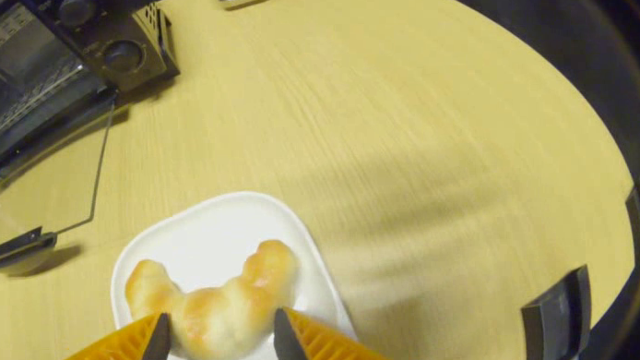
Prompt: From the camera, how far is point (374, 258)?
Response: 6.5 in

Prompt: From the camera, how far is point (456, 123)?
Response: 8.3 in

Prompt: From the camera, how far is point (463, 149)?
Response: 7.8 in

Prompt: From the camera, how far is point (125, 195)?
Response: 7.9 in

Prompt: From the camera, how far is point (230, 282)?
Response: 5.6 in

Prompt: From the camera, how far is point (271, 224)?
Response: 6.8 in

